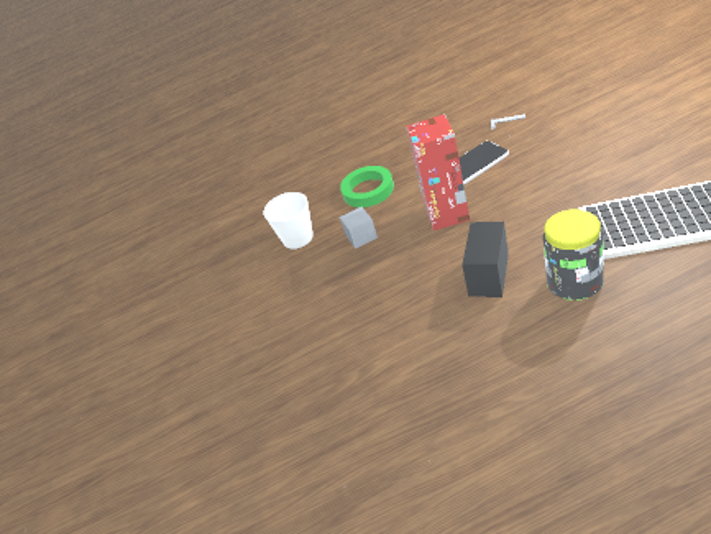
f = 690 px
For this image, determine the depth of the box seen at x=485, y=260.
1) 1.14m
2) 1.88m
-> 1) 1.14m
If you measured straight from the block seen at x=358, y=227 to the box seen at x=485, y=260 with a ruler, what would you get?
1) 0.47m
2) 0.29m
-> 2) 0.29m
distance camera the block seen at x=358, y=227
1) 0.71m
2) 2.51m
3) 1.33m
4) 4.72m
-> 3) 1.33m
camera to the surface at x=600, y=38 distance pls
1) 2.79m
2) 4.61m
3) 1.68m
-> 3) 1.68m
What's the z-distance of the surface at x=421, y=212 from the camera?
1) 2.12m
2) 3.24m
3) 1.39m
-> 3) 1.39m
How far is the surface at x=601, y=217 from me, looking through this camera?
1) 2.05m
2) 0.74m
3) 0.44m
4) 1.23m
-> 4) 1.23m
